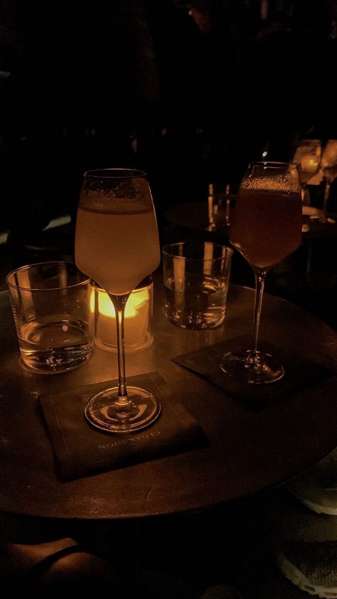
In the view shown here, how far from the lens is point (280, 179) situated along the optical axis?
728 millimetres

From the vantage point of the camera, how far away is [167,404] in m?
0.64

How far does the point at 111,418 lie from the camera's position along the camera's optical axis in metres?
0.61

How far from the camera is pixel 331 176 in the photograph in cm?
205

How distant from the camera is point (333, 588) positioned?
1086 mm

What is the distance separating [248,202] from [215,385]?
0.29 metres

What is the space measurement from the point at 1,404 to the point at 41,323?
0.61ft

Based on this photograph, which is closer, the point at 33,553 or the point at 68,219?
the point at 33,553

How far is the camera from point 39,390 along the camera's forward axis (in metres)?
0.68

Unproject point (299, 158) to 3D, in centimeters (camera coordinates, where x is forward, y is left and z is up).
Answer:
(189, -53, 57)

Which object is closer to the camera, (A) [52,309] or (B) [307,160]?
(A) [52,309]

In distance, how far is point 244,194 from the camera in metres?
0.75

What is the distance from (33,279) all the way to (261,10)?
276cm

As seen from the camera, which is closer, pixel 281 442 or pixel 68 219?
pixel 281 442

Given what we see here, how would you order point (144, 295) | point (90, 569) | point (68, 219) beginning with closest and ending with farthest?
1. point (90, 569)
2. point (144, 295)
3. point (68, 219)

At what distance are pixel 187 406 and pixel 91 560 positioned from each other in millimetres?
236

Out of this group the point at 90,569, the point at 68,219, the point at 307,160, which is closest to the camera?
the point at 90,569

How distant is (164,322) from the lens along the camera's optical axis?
3.00ft

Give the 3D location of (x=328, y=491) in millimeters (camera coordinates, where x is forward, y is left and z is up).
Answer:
(1296, -445, -534)

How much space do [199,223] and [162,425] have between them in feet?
4.42

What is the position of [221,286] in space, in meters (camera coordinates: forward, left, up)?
(0.92, -0.10, 0.03)

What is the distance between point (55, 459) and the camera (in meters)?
0.53

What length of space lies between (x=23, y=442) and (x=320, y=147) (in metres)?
1.73
